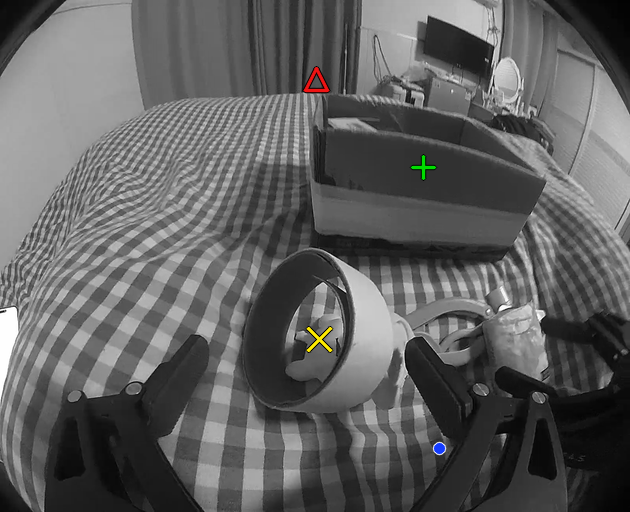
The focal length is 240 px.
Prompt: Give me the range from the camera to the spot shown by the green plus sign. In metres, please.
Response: 0.138 meters.

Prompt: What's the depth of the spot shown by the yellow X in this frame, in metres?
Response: 0.129 meters.

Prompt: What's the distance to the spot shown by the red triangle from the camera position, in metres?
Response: 1.738 meters.

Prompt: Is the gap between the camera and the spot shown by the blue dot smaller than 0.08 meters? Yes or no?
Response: No.

